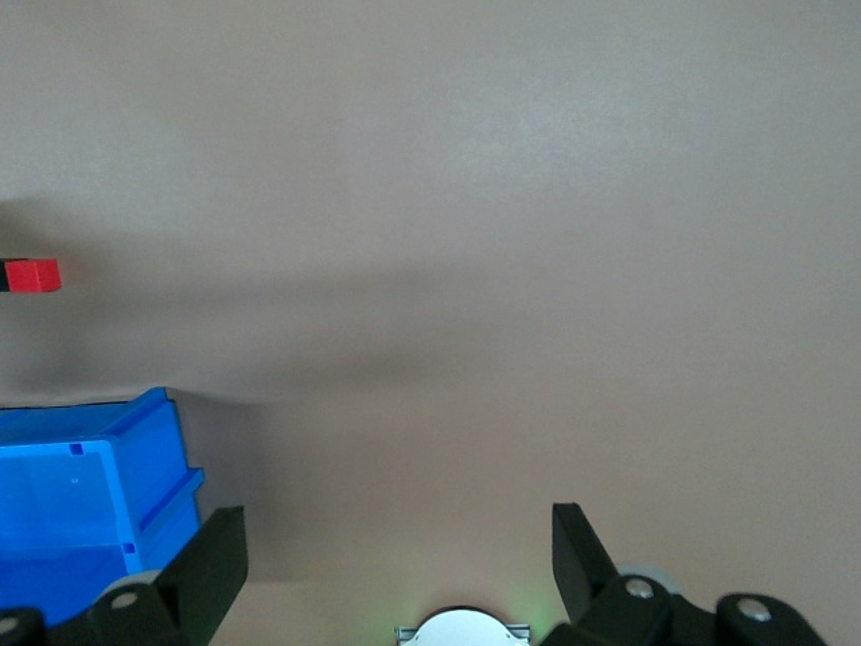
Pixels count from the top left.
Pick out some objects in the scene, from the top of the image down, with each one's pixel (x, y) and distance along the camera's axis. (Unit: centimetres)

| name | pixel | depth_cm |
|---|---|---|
| red block | [23, 275] | 58.9 |
| blue plastic bin | [92, 497] | 68.6 |

